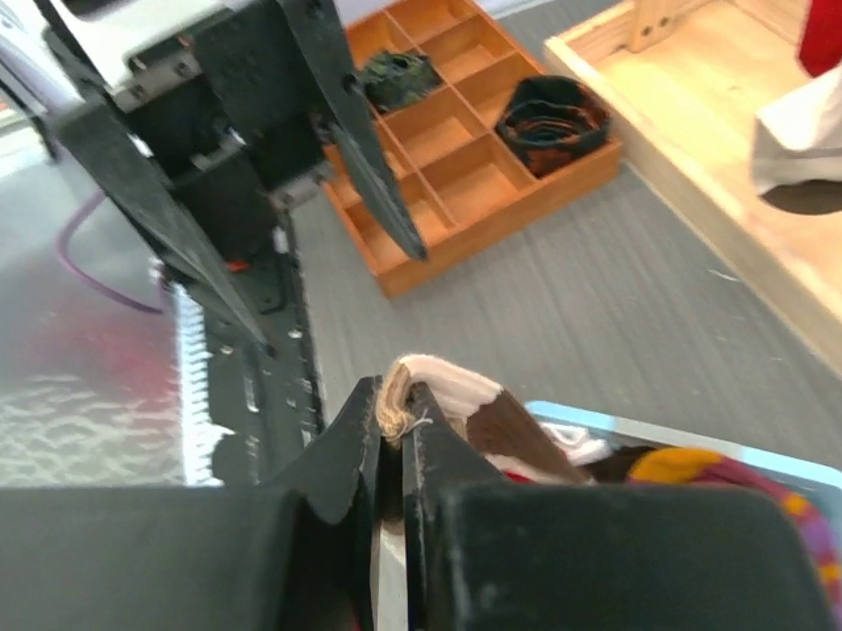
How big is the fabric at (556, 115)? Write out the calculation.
Actual size ≈ 8.9 cm
Opposite edges: (513, 151), (589, 90)
Apparent size = √((589 − 513)² + (151 − 90)²) = 97 px
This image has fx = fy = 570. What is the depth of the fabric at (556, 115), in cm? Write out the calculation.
Distance from the camera = focal length × actual size ÷ apparent size = 570 × 8.9 ÷ 97 = 52.3 cm
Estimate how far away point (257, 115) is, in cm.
25.2
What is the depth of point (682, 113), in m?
0.574
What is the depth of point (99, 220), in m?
0.693
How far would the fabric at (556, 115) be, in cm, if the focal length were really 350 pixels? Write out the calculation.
Distance from the camera = focal length × actual size ÷ apparent size = 350 × 8.9 ÷ 97 = 32.1 cm
